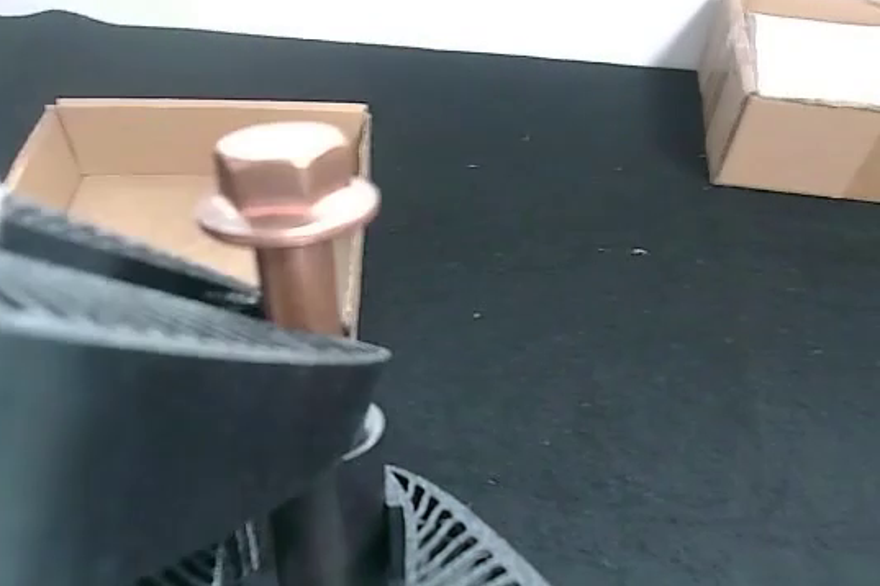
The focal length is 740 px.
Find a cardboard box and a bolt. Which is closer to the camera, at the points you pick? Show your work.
Cardboard box: at (120, 162), depth ~ 38.7 cm
Bolt: at (292, 195), depth ~ 9.5 cm
Depths: 9.5 < 38.7
Answer: bolt
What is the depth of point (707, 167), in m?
0.389
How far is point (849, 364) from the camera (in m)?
0.306
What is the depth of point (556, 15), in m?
0.440
